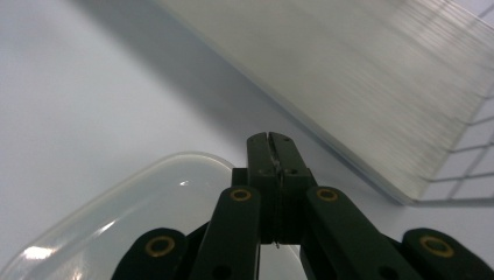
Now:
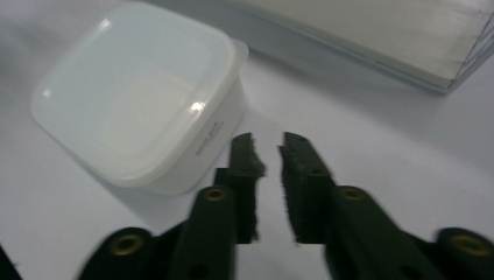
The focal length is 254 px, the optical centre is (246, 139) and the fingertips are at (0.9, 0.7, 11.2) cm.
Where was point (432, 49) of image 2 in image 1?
[403, 156]
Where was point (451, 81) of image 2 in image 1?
[415, 201]
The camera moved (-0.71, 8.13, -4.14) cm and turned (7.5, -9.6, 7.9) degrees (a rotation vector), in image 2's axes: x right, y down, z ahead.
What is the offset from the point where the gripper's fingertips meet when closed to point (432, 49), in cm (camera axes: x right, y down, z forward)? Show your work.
Same point in image 1: (403, 156)
Lens distortion: small
Corrected for the turn = (403, 156) rotated by (-7.5, 9.6, -7.9) degrees = (475, 166)
Parallax in y = 166 − 49 = 117 px
Pixels from centre = 166 − 139 = 27 px
Depth = (focal length × move down − pixels from centre × move ahead) / parallax = (254 × 8.13 − 27 × (-4.14)) / 117 = (2065.02 − (-111.78)) / 117 = 2176.8 / 117 = 18.6 cm
Right of the camera ≈ 13.8 cm
Down from the camera ≈ -6.7 cm
Offset = (right, down, depth) − fingertips = (13.8, -6.7, 18.6) − (0.9, 0.7, 11.2) = (12.9, -7.4, 7.4) cm
Is that point where the fingertips would close? no
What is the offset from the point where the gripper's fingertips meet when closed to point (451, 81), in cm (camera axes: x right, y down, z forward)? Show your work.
Same point in image 1: (415, 201)
Lens distortion: small
Corrected for the turn = (415, 201) rotated by (-7.5, 9.6, -7.9) degrees = (505, 218)
Parallax in y = 218 − 81 = 137 px
Pixels from centre = 218 − 139 = 79 px
Depth = (focal length × move down − pixels from centre × move ahead) / parallax = (254 × 8.13 − 79 × (-4.14)) / 137 = (2065.02 − (-327.06)) / 137 = 2392.08 / 137 = 17.5 cm
Right of the camera ≈ 14.3 cm
Down from the camera ≈ -4.1 cm
Offset = (right, down, depth) − fingertips = (14.3, -4.1, 17.5) − (0.9, 0.7, 11.2) = (13.4, -4.8, 6.3) cm
Is that point where the fingertips would close? no
